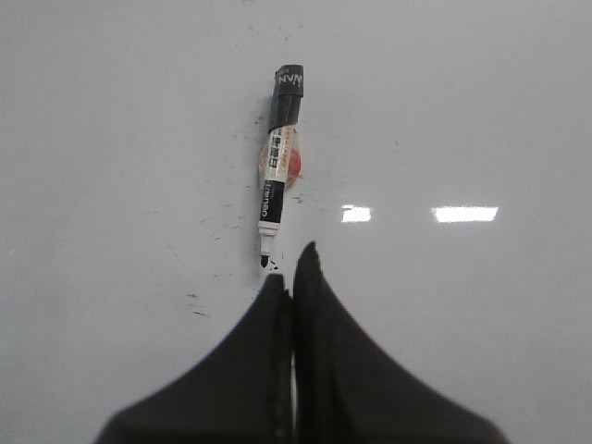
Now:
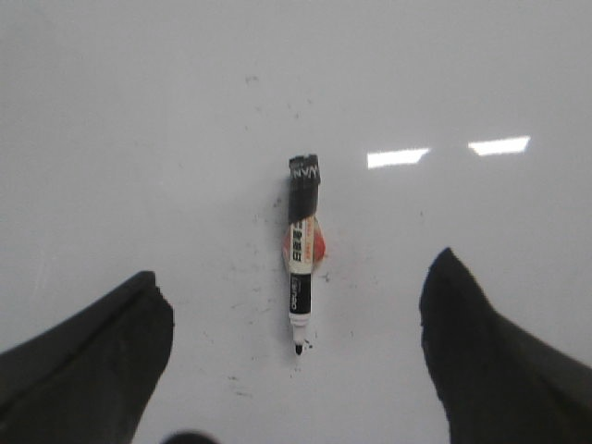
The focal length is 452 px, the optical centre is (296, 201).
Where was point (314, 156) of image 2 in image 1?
[300, 67]
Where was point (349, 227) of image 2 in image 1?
[327, 150]
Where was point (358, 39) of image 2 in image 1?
out of view
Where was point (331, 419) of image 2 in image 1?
hidden
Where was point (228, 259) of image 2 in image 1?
[202, 172]
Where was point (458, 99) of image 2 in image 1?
[443, 39]
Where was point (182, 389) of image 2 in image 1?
[137, 301]
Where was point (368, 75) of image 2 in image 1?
[359, 10]
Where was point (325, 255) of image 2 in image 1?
[300, 176]
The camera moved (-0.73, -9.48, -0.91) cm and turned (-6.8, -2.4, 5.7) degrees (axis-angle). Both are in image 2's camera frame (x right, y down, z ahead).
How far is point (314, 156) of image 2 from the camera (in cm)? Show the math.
Same point in image 1: (300, 67)
Lens distortion: small
With the camera's turn undone = (300, 67) rotated by (6.8, 2.4, -5.7) degrees = (303, 6)
Shift in y = 6 - 156 = -150 px
Pixels from centre = 6 - 201 = -195 px
Depth = (focal length * move down - pixels from centre * move ahead) / shift = (452 * (-9.48) - (-195) * (-0.91)) / (-150) = (-4284.96 - 177.45) / (-150) = -4462.41 / (-150) = 29.7 cm
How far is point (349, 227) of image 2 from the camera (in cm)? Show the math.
Same point in image 1: (327, 150)
Lens distortion: small
With the camera's turn undone = (327, 150) rotated by (6.8, 2.4, -5.7) degrees = (339, 91)
Shift in y = 91 - 227 = -136 px
Pixels from centre = 91 - 201 = -110 px
Depth = (focal length * move down - pixels from centre * move ahead) / shift = (452 * (-9.48) - (-110) * (-0.91)) / (-136) = (-4284.96 - 100.1) / (-136) = -4385.06 / (-136) = 32.2 cm
